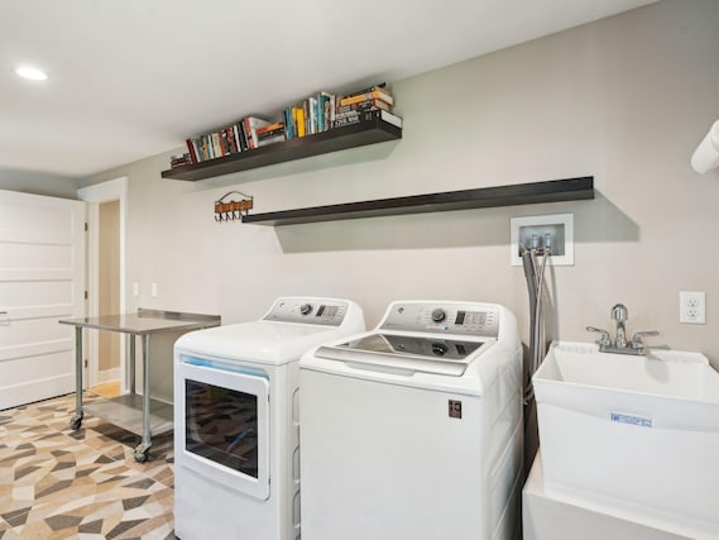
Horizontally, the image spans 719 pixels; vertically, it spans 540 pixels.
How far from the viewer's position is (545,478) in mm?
1289

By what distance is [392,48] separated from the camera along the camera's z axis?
194 cm

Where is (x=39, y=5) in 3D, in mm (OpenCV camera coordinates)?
(-1213, -1004, 1655)

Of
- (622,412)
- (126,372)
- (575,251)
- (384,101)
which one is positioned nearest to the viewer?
(622,412)

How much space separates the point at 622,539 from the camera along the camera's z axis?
1.15m

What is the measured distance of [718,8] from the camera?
1501 millimetres

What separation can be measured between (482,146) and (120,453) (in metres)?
2.99

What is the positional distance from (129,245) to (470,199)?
10.9 feet

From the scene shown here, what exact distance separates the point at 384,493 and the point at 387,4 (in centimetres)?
175

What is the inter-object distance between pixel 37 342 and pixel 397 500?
13.9ft

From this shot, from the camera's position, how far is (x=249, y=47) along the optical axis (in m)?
1.95

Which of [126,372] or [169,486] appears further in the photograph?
[126,372]

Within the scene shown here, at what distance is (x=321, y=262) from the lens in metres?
2.57

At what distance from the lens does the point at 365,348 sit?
157 cm

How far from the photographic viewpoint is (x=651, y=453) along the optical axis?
111 cm

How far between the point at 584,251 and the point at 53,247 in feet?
15.4

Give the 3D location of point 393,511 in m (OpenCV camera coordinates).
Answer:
(0.11, 0.75, 1.32)

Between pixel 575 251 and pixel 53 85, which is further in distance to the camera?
pixel 53 85

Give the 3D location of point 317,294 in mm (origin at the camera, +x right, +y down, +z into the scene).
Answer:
(-250, 145, 2577)

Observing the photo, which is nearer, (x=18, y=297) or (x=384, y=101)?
(x=384, y=101)

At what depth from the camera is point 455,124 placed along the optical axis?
208 cm

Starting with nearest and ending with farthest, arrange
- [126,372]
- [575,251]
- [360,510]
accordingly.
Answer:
[360,510] < [575,251] < [126,372]

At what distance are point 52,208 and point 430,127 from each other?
3.98 meters
